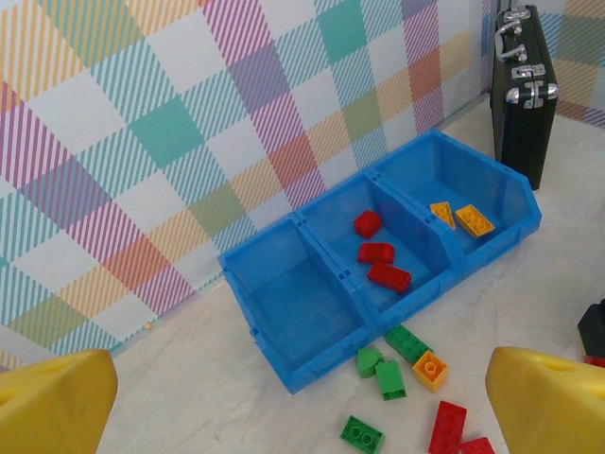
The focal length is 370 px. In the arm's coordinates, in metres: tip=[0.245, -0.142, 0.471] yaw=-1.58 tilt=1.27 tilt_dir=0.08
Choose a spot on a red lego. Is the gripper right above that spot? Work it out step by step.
Red lego: pixel (446, 440)
Spot straight below the gripper: below the image
Offset right in the image ≈ 0.053 m
Offset up in the image ≈ 0.094 m
Image right, in the arm's axes = (cos(yaw), sin(yaw)) = (cos(-1.58), sin(-1.58)) = (-0.009, -1.000)
Image up, in the arm's axes = (-sin(yaw), cos(yaw)) = (1.000, -0.009)
Move = offset right × image right + offset up × image up = 0.053 × (-0.009, -1.000) + 0.094 × (1.000, -0.009) = (0.094, -0.054) m
New position = tip + move = (0.245, -0.142) + (0.094, -0.054) = (0.339, -0.196) m
Distance to move = √(0.094² + (-0.054)²) = 0.108 m
Lined up (within 0.02 m)? 0.108 ≥ 0.02, so no
